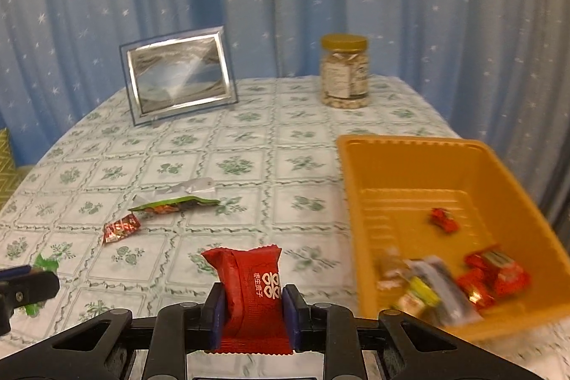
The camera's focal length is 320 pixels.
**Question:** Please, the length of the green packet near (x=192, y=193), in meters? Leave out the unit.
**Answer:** 0.110

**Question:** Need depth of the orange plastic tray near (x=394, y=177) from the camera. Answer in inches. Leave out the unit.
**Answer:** 14.7

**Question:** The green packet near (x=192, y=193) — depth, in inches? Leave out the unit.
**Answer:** 15.7

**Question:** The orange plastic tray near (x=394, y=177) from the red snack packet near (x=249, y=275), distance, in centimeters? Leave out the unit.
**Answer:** 30.5

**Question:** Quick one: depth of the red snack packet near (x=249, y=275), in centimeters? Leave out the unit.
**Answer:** 14.1

